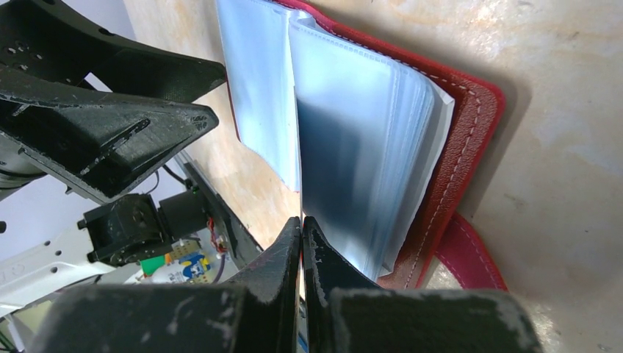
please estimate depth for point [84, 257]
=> approx. 38.0 cm
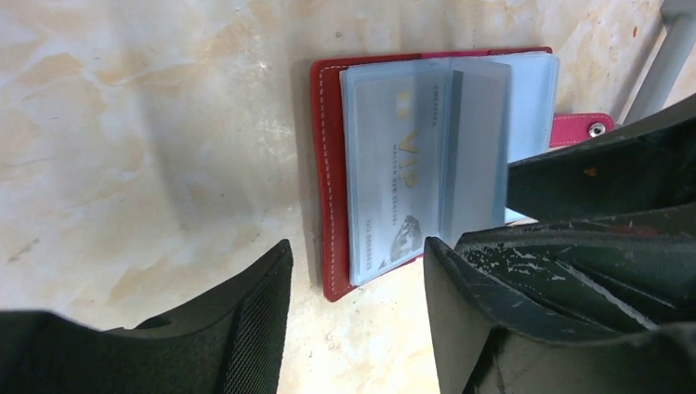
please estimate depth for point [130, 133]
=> approx. 12.6 cm
